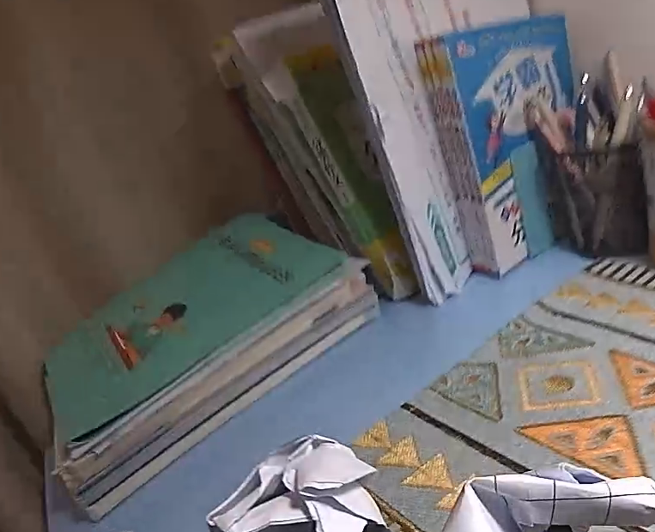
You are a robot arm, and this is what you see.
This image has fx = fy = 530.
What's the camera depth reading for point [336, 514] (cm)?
12.9
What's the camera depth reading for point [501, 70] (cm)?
39.4
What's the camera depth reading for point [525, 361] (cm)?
31.9
